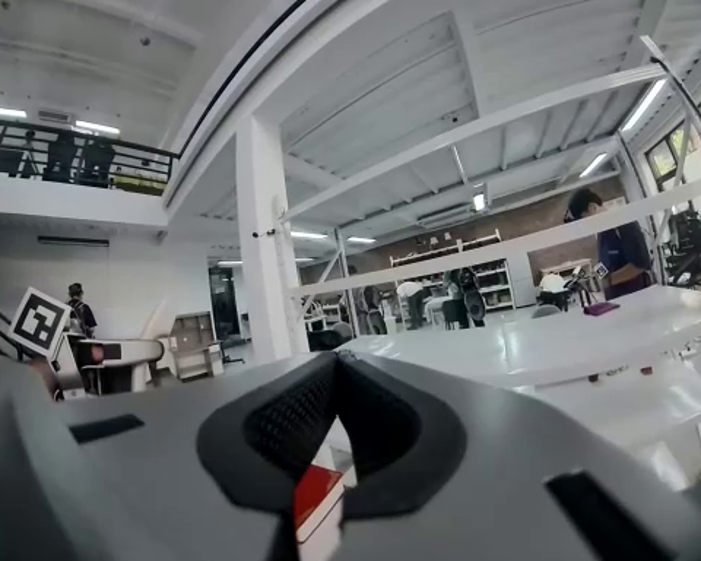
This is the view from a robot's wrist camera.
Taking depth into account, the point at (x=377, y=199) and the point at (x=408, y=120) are 1.39 m apart.
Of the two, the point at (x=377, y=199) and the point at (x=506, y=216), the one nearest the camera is the point at (x=377, y=199).
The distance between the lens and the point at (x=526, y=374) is 0.62 m.
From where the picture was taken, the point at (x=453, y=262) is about 0.71 m away.
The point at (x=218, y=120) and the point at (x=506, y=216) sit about 5.32 m from each other.
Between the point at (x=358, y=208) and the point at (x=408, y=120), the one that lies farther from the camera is the point at (x=408, y=120).
